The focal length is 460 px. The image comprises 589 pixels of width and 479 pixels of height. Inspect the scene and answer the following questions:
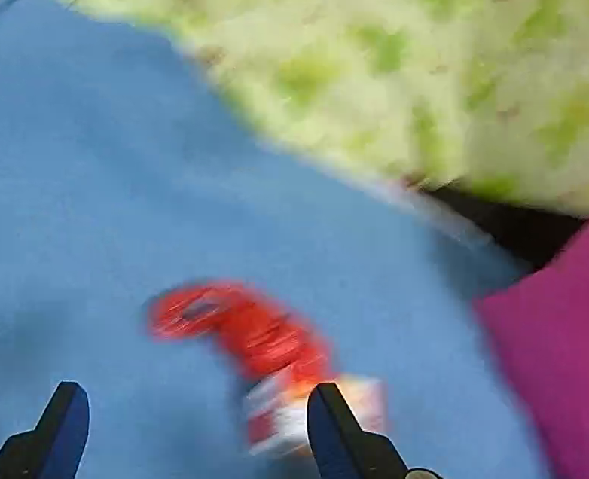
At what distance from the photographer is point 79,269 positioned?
12.37 inches

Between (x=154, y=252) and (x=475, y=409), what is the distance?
0.373 metres

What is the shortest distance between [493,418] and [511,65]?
0.597 metres

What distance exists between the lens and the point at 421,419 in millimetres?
401

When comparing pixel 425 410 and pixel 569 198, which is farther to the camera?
pixel 569 198

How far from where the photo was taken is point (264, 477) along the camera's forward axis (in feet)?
0.939

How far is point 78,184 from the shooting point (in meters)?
0.365

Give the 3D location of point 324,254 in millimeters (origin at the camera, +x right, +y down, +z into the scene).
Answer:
(32, 15, 491)

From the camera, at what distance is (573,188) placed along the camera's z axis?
0.675m

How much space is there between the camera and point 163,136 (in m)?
0.441

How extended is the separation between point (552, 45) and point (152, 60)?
655 millimetres

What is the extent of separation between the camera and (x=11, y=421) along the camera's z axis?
217 millimetres

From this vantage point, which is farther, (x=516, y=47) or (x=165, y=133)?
(x=516, y=47)

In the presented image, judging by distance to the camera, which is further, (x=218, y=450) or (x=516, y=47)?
(x=516, y=47)

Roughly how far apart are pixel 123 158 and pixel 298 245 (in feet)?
0.643

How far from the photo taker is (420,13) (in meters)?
0.766

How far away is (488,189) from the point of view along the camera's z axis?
828 mm

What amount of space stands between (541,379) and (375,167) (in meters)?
0.440

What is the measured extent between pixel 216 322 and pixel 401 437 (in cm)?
19.7

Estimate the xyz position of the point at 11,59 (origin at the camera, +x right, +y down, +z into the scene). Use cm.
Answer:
(-26.3, -18.3, 36.3)

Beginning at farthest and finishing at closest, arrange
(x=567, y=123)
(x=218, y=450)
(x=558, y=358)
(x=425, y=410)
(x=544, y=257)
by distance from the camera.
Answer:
(x=544, y=257)
(x=567, y=123)
(x=558, y=358)
(x=425, y=410)
(x=218, y=450)

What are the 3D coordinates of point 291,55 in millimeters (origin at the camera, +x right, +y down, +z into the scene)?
(5, -286, 682)

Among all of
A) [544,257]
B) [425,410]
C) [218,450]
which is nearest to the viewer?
[218,450]
